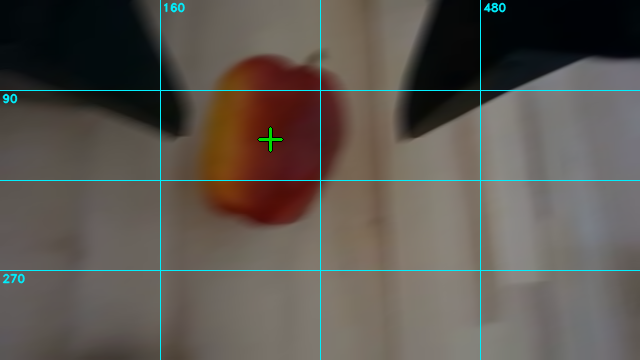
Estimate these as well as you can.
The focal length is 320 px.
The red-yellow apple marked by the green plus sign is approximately 7.3 cm in width.
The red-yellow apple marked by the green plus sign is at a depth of 15.9 cm.
